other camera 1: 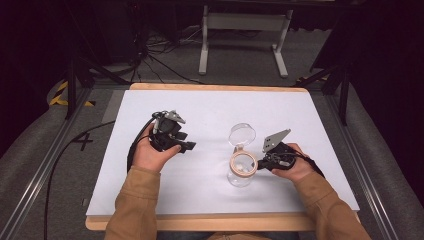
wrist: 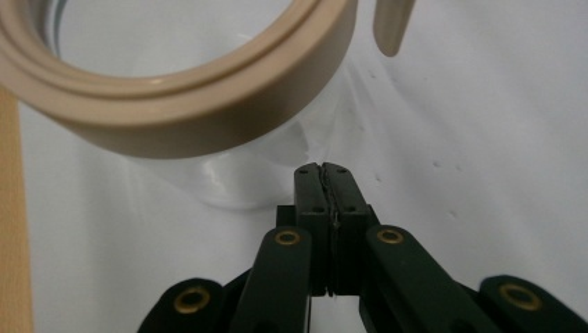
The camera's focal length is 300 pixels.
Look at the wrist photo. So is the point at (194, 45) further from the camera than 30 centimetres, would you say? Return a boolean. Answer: false
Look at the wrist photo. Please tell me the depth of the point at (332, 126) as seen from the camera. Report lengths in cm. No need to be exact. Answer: 14 centimetres
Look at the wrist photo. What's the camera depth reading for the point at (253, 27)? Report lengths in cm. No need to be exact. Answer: 16 centimetres
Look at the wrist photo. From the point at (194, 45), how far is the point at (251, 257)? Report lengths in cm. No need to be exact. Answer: 12 centimetres
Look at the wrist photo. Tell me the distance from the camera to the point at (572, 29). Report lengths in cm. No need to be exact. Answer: 15 centimetres
